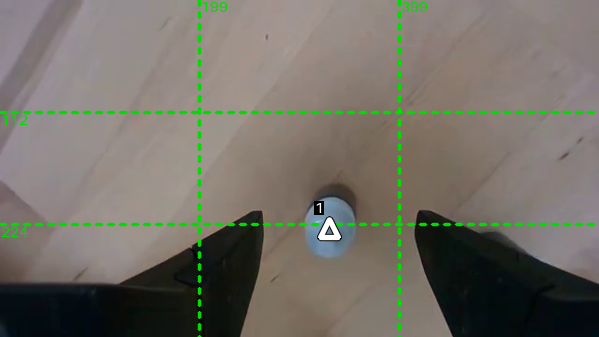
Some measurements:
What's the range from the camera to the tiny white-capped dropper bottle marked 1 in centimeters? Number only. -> 10.6
